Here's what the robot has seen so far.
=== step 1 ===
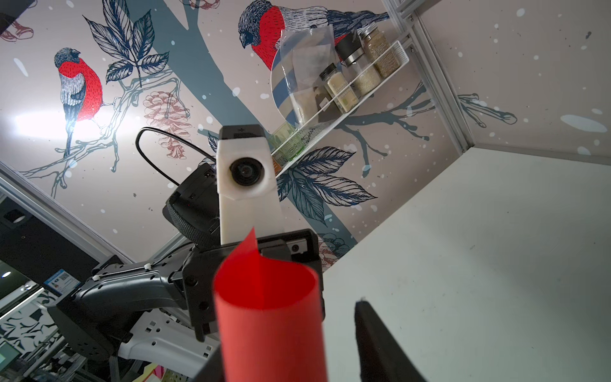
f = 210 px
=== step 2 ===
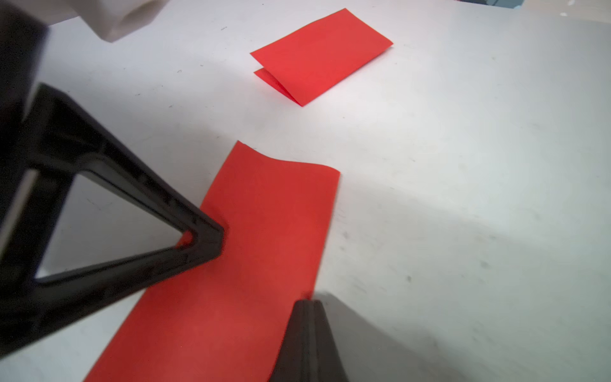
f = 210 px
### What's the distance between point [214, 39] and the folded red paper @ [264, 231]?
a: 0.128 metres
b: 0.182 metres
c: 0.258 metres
c

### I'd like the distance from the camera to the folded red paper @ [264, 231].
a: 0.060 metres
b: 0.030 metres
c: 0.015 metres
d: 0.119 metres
d

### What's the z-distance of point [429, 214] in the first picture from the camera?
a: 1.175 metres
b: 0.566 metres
b

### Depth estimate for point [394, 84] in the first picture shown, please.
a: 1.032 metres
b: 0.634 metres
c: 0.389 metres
b

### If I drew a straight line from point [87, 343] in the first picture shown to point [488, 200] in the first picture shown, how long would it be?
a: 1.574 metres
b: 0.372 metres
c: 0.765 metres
c

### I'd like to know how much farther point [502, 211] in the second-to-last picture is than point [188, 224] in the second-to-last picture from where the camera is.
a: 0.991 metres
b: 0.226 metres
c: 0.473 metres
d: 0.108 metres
b

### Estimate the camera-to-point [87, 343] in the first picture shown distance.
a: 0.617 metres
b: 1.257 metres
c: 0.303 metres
c

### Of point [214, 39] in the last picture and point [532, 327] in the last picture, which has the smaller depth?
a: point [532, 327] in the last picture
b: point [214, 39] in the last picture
a

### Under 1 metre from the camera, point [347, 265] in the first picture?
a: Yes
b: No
a

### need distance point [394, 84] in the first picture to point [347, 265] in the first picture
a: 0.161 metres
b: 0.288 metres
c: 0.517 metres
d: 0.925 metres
c

